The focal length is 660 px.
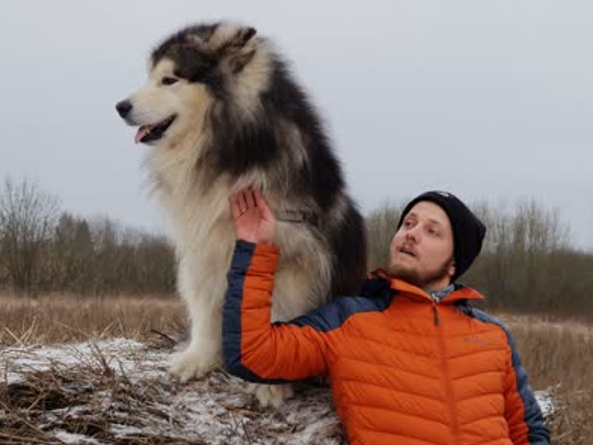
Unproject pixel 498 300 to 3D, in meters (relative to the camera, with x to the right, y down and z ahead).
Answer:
(8.85, 3.43, 28.37)

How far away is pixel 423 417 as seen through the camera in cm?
240

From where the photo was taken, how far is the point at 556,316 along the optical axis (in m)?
24.0

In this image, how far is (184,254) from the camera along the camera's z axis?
2.94 meters

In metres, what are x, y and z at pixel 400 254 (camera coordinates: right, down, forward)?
(0.44, 0.13, 2.79)

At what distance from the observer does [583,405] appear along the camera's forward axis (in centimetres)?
685

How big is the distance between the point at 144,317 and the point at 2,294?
6.61 m

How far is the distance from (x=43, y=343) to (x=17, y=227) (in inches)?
966

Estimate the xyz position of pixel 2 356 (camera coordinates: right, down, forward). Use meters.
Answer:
(-1.33, 0.61, 3.07)

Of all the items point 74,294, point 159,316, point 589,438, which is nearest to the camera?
point 589,438

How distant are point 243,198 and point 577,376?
832cm

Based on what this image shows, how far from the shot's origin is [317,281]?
2.80 m

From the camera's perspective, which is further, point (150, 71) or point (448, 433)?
point (150, 71)

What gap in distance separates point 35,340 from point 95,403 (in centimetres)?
156

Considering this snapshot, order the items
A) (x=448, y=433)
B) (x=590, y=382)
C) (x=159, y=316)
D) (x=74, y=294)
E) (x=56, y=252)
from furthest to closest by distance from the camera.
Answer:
1. (x=56, y=252)
2. (x=74, y=294)
3. (x=159, y=316)
4. (x=590, y=382)
5. (x=448, y=433)

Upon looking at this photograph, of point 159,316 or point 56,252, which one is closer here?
point 159,316

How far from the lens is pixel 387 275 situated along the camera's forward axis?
2790 millimetres

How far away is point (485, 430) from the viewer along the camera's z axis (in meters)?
2.43

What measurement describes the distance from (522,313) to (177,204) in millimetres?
24389

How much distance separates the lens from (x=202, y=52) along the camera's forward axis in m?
2.85

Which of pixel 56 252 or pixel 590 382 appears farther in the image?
pixel 56 252

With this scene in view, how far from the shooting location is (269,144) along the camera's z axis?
9.04 feet

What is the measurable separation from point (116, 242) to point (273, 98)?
26.6m
